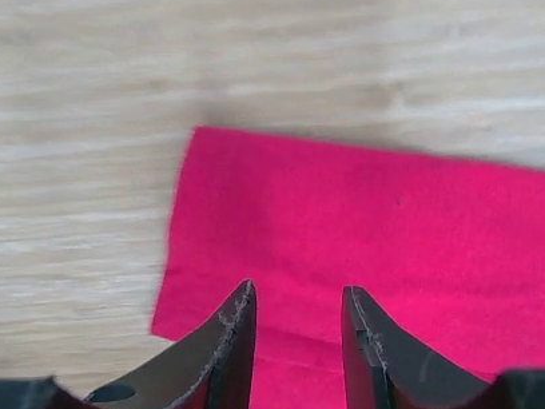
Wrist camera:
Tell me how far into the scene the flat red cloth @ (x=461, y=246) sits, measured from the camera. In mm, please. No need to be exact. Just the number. 229
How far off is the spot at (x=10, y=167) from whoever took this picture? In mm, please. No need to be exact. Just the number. 256
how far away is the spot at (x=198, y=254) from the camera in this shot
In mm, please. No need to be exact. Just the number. 249
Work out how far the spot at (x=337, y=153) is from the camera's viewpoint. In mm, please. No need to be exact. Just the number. 234
